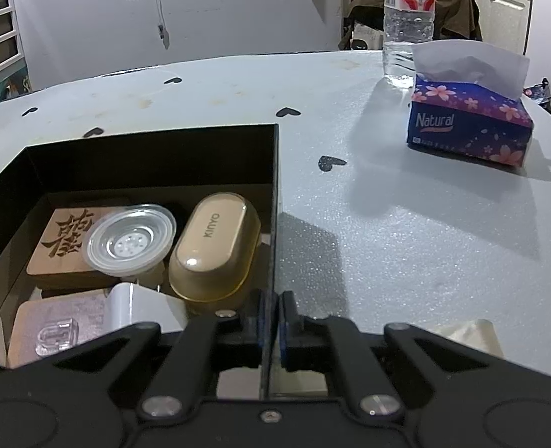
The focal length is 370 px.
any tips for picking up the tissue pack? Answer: Grip it gently by the sides of the printed pack, and avoid pulling on the loose tissue sticking out of the top.
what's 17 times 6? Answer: 17 times 6 is 102.
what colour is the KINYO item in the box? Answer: It's a tan or gold colour.
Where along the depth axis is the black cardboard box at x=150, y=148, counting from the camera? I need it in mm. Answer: About 236 mm from the camera.
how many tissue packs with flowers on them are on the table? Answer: There is one.
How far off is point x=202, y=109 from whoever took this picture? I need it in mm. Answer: It's about 422 mm away.
